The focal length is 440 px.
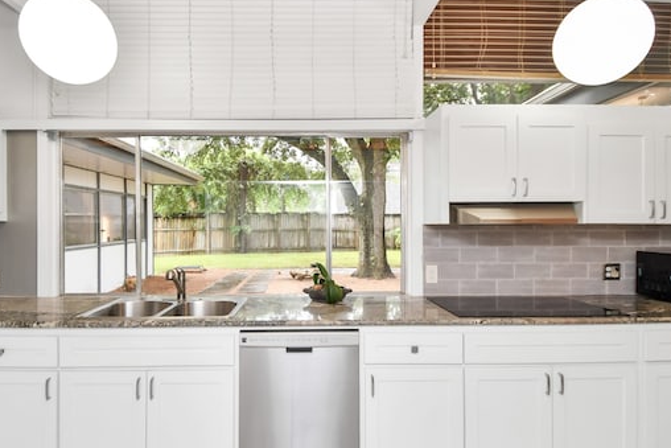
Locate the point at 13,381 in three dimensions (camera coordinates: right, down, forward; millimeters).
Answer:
(-1616, 790, 2108)

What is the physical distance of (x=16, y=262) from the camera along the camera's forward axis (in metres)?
2.81

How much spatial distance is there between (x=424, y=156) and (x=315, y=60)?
97 cm

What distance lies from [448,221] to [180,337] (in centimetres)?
165

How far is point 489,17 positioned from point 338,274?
2038 mm

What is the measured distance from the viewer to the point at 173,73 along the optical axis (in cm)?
288

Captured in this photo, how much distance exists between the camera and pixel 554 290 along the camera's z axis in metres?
3.03

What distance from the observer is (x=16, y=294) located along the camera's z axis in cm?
281

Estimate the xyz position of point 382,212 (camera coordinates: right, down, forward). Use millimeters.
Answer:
(321, -80, 3091)

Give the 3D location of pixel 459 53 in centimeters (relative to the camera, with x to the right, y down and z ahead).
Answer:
(85, -118, 314)

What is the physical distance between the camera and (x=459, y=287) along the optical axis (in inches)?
117

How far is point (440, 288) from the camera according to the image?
2.97 m

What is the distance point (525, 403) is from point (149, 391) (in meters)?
1.90

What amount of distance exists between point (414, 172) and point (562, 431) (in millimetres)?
1680

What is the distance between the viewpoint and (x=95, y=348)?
7.05 feet

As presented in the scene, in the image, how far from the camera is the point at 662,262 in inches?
110

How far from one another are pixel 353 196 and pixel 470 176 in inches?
31.3

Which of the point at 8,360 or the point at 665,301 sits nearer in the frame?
the point at 8,360

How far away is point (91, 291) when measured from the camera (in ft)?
9.72

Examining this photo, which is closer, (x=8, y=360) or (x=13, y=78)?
(x=8, y=360)
